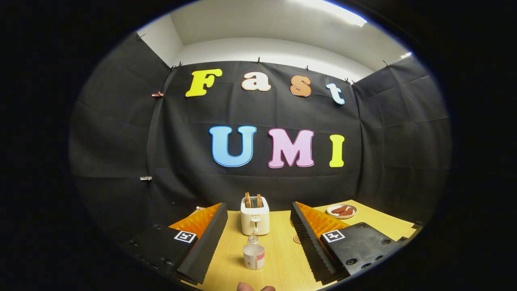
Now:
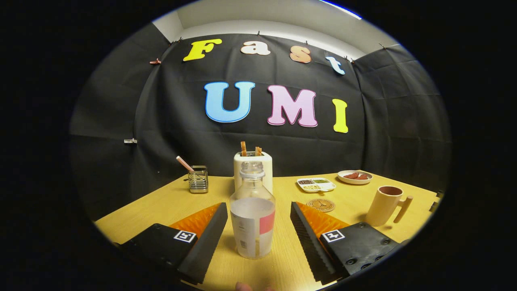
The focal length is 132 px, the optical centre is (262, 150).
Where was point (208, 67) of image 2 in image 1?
[211, 106]
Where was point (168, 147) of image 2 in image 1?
[181, 185]
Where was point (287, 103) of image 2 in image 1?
[286, 147]
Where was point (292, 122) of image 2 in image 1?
[290, 164]
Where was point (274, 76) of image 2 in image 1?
[274, 116]
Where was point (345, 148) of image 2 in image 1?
[340, 180]
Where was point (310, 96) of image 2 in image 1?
[308, 136]
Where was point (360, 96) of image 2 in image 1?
[358, 125]
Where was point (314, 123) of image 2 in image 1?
[311, 163]
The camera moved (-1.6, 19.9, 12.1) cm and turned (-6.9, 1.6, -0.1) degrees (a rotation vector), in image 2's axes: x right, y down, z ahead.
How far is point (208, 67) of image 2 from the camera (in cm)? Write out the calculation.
Same point in image 1: (211, 106)
Lens distortion: too large to triangulate
Depth by eye ~ 67.9 cm
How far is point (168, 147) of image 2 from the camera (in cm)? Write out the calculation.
Same point in image 1: (181, 185)
Lens distortion: too large to triangulate
Depth by eye ~ 64.7 cm
